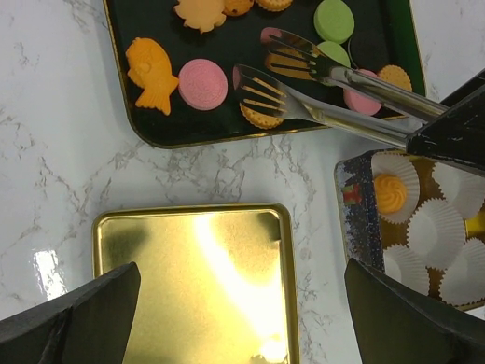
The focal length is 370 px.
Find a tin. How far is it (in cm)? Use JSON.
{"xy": [348, 229], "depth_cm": 36.6}
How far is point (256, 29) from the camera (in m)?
0.348
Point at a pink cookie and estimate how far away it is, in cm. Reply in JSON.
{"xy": [202, 83], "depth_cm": 32.1}
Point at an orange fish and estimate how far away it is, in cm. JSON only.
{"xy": [150, 75], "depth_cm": 29.9}
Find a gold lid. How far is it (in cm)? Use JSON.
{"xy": [192, 308], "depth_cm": 32.1}
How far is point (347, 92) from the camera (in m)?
0.355
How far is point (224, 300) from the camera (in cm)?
33.1
